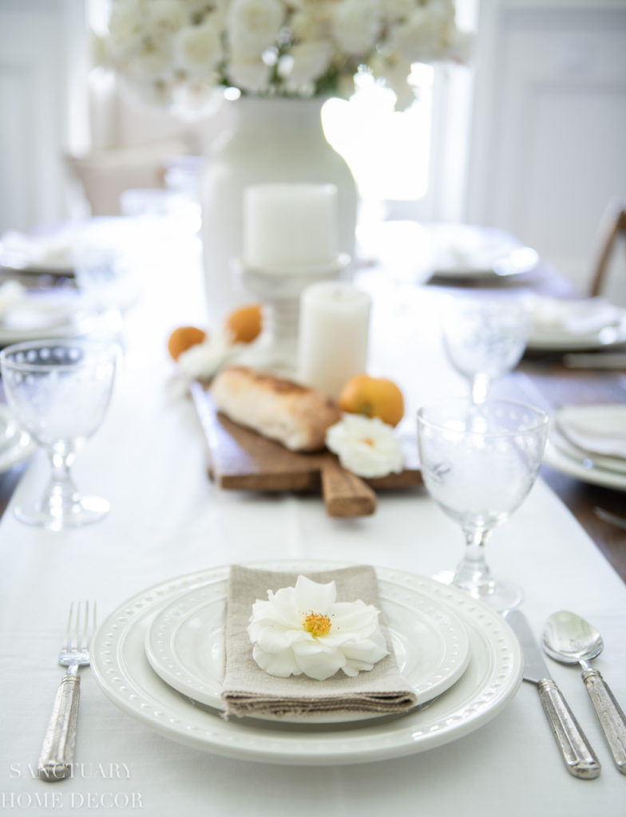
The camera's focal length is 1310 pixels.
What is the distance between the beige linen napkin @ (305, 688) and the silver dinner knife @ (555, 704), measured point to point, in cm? 17 centimetres.
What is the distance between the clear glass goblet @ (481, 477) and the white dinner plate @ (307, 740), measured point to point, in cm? 30 centimetres.
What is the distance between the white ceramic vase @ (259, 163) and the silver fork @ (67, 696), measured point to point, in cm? 100 centimetres.
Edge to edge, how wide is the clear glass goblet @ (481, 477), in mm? 87 millimetres.
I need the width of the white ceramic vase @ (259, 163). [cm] 22 centimetres.
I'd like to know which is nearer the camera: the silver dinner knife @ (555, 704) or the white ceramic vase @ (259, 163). The silver dinner knife.
